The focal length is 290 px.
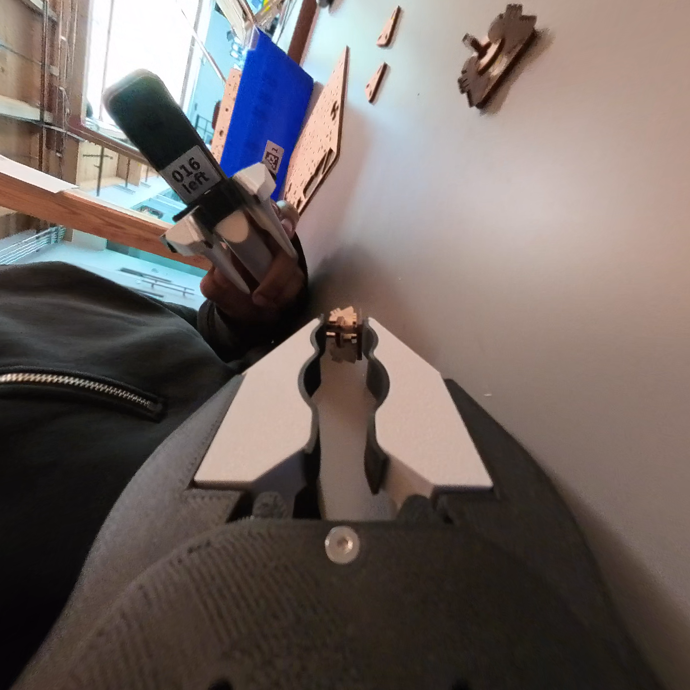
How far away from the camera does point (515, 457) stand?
69 millimetres

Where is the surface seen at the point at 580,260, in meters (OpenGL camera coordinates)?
(0.072, 0.026, -0.089)

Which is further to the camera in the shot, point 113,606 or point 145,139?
point 145,139

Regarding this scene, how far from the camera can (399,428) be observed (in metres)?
0.076

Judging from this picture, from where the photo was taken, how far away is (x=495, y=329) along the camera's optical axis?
0.354 feet

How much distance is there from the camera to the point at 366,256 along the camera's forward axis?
0.668 ft

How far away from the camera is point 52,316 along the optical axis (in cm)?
23.0

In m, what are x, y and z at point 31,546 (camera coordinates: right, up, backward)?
(-0.143, -0.091, -0.132)

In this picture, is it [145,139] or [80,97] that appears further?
[80,97]

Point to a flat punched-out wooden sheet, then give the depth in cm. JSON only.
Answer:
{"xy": [321, 130], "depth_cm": 35.7}

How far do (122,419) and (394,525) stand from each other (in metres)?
0.200

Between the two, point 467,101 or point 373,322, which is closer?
point 373,322

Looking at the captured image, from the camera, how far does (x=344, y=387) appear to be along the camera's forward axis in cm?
19.1

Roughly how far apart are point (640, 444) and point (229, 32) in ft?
21.558

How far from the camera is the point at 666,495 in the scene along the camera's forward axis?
0.064 meters

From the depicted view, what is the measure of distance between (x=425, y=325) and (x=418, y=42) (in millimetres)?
217

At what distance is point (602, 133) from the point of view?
91 millimetres

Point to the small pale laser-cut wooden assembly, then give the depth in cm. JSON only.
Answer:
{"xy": [344, 336], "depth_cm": 14.9}

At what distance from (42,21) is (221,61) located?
2.129 meters
